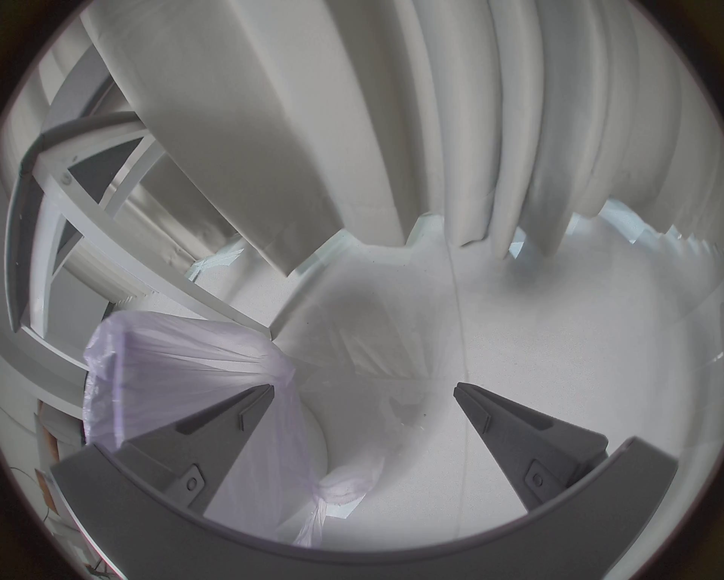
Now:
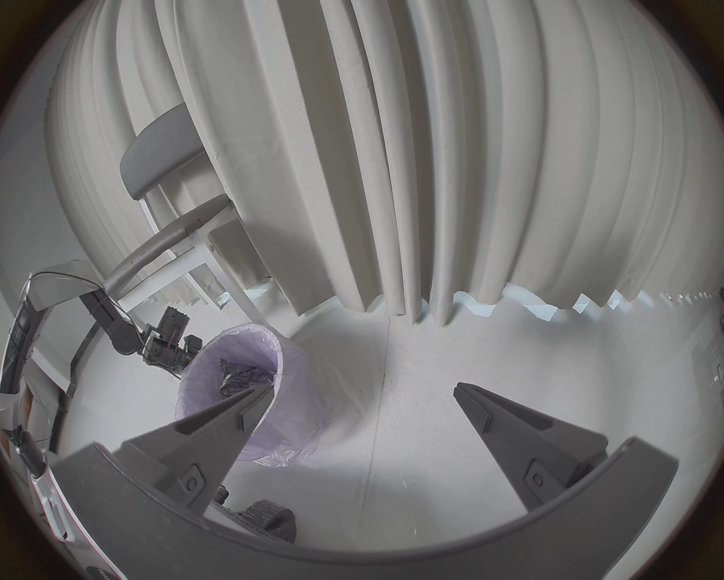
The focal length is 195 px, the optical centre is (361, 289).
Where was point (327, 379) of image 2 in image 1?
[356, 388]
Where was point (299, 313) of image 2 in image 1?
[286, 271]
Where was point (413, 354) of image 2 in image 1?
[511, 318]
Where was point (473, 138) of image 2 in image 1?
out of view
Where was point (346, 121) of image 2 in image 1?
out of view
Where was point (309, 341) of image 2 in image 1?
[310, 316]
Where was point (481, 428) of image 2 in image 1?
on the gripper
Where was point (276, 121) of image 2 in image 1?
out of view
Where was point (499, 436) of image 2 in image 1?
on the gripper
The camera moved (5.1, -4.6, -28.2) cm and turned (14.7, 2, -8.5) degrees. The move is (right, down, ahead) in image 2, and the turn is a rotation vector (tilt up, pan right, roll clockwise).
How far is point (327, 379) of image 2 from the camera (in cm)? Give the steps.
In image 1: (356, 388)
Lens distortion: small
Without the rotation = (356, 388) rotated by (-14.7, -2, 8.5) degrees = (326, 460)
Parallax in y = 460 - 379 = 81 px
Pixels from centre = 460 - 289 = 171 px
Depth = (focal length · move down - pixels from centre · move ahead) / parallax = (195 · (-4.6) - 171 · (-28.2)) / 81 = (-897 - (-4822.2)) / 81 = 3925.2 / 81 = 48.5 cm
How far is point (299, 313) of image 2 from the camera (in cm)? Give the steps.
In image 1: (286, 271)
Lens distortion: small
Without the rotation = (286, 271) rotated by (-14.7, -2, 8.5) degrees = (278, 310)
Parallax in x = 278 - 299 = -21 px
Pixels from centre = 278 - 361 = -83 px
Depth = (focal length · move right - pixels from centre · move ahead) / parallax = (195 · 5.1 - (-83) · (-28.2)) / (-21) = (994.5 - 2340.6) / (-21) = -1346.1 / (-21) = 64.1 cm
